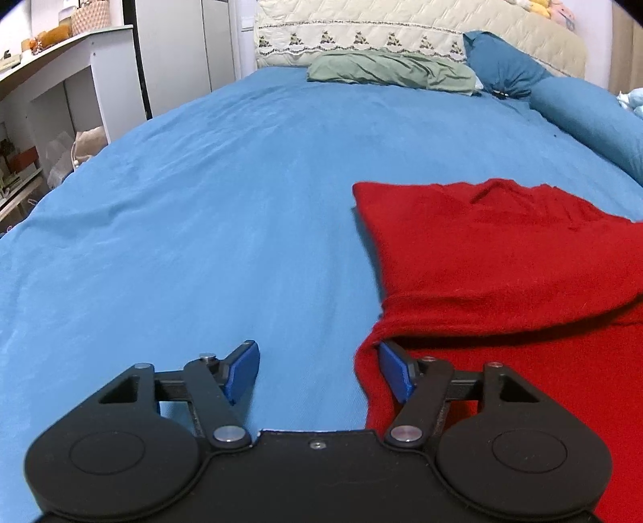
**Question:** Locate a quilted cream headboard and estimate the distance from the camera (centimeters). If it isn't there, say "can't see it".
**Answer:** <402, 31>, 94.4 cm

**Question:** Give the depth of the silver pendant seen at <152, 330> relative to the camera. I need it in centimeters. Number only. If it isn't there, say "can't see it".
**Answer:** can't see it

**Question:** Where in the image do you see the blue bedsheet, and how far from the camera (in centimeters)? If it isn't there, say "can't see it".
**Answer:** <225, 225>, 22.5 cm

